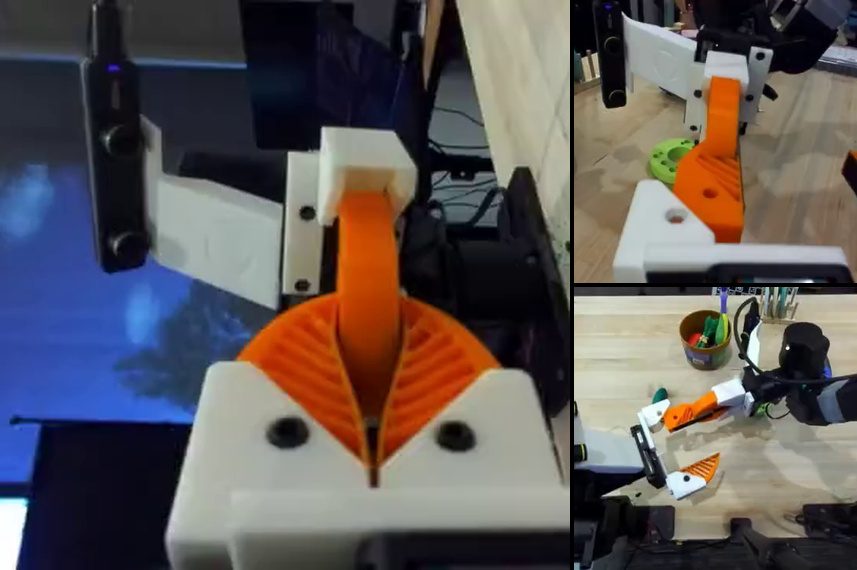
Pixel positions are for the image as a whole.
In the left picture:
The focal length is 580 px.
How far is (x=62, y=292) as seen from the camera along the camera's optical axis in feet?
9.137

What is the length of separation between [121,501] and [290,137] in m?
1.309

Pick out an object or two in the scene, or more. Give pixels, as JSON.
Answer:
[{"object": "wedge", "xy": [368, 293]}]

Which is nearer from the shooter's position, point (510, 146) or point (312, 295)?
point (312, 295)

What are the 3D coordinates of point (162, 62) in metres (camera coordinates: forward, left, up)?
(3.518, 0.713, 1.315)

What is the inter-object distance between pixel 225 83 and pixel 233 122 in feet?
1.086

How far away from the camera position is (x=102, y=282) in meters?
2.804

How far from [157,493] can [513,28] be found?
155.3 centimetres

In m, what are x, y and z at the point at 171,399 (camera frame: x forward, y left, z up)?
(2.517, 0.466, -0.481)

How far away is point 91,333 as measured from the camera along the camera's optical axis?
267.7 cm

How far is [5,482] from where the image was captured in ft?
7.841

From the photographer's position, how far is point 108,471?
1.734 metres

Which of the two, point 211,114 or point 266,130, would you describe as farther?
point 211,114

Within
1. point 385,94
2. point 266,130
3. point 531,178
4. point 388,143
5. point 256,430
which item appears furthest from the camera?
point 266,130

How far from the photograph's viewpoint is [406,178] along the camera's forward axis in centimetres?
21.8

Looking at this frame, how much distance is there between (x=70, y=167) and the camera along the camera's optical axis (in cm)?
315.3

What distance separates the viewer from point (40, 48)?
3.573 m

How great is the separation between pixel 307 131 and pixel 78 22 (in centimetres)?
206.1
